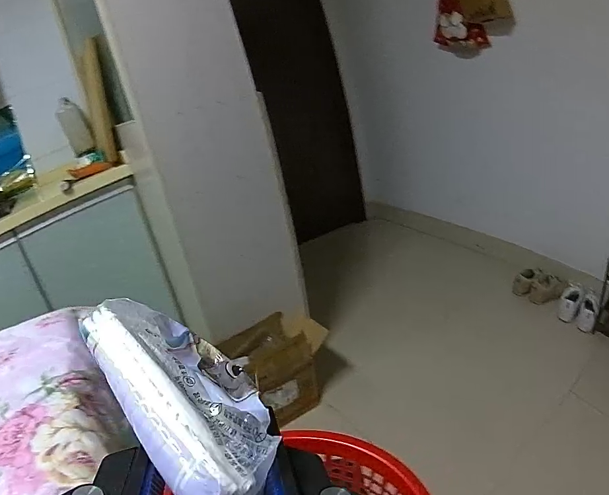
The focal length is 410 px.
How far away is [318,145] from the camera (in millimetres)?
2221

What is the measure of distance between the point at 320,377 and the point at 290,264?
0.395 m

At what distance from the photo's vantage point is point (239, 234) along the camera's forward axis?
41.79 inches

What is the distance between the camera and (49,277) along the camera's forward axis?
1018 mm

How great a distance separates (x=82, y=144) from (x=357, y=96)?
1.473 metres

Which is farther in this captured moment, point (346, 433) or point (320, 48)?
point (320, 48)

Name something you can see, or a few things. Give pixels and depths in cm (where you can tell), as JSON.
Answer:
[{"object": "red mesh basket", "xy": [375, 470]}, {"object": "white tissue packet", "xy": [178, 410], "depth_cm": 8.4}]

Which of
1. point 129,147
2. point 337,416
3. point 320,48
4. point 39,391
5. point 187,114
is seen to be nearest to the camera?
point 39,391

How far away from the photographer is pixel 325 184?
2.309m

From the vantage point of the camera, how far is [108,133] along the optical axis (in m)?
1.059

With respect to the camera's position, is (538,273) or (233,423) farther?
(538,273)

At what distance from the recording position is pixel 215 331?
1097 mm

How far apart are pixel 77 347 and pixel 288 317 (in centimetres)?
83.4

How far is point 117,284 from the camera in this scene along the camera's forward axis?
1.155 meters

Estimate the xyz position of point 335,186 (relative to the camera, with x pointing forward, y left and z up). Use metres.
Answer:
(2.356, -0.189, 0.357)

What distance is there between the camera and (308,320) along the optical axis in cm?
120.3

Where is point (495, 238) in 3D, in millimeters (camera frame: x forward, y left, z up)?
(1827, -930, 80)

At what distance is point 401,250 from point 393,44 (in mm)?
1037
